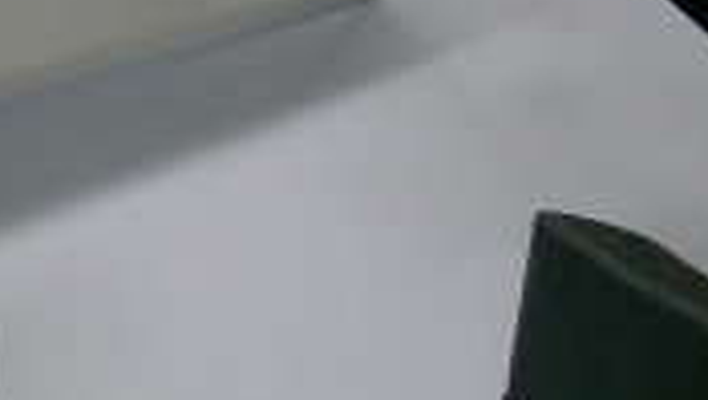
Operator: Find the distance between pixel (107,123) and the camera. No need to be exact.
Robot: Approximately 29cm
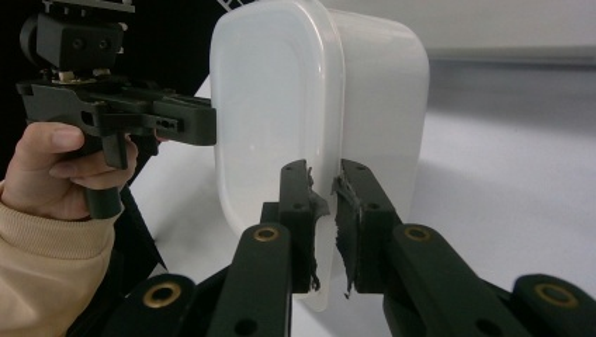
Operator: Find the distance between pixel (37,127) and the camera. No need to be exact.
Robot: Approximately 19cm
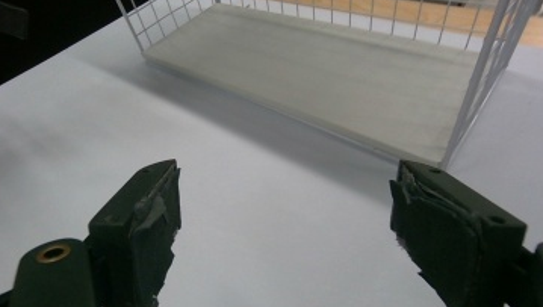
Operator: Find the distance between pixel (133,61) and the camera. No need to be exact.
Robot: Approximately 46cm
